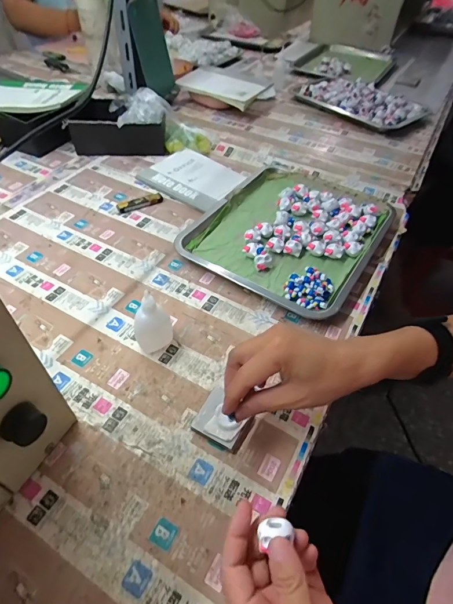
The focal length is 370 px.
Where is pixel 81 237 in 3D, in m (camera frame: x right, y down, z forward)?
(-0.229, -0.102, 0.579)

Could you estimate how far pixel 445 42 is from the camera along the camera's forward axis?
39.63 inches

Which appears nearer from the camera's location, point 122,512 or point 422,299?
point 122,512

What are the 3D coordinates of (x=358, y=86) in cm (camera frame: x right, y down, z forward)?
(27.7, -45.3, 76.8)

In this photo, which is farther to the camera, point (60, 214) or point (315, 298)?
point (60, 214)

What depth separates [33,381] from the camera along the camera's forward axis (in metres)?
0.304

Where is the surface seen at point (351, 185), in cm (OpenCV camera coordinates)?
(22.7, -21.1, 66.5)

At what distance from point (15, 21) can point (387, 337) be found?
141.2cm

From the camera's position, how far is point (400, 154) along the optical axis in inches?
27.33

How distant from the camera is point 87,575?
0.973 feet

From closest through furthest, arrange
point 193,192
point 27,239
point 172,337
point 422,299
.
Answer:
point 172,337
point 27,239
point 193,192
point 422,299

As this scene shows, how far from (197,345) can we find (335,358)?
0.194m

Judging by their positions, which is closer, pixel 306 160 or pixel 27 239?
pixel 27 239

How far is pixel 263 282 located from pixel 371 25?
2.613 ft

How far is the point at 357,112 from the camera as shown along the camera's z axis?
29.65 inches

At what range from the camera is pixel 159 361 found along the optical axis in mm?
436

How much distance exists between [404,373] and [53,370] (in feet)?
1.223

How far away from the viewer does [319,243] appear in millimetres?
540

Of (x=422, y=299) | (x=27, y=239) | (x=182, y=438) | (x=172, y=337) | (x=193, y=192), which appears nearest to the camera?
(x=182, y=438)

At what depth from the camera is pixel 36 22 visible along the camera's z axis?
1.087 metres

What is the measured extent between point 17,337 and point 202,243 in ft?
1.102

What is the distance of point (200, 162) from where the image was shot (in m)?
0.711

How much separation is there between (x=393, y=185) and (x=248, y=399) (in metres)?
0.502
